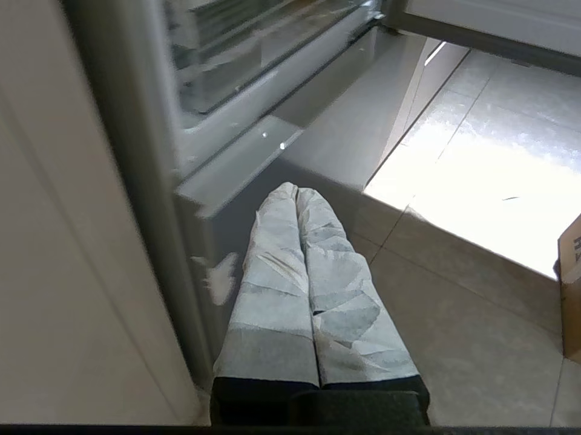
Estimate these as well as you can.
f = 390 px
Operator: Which is more close to camera, point [575, 188] or point [516, 327]?
Robot: point [516, 327]
Operator: Which is more close to camera, point [557, 114] or point [101, 78]?
Robot: point [101, 78]
Operator: please estimate depth for point [23, 335]
Give it in mm.
Robot: approx. 382 millimeters
Operator: How far does point [128, 153] lie from the point of view of this shot, in mm?
Robot: approx. 409 millimeters
Operator: Give me the depth of point [96, 160]. Give it in mm.
Robot: approx. 359 millimeters
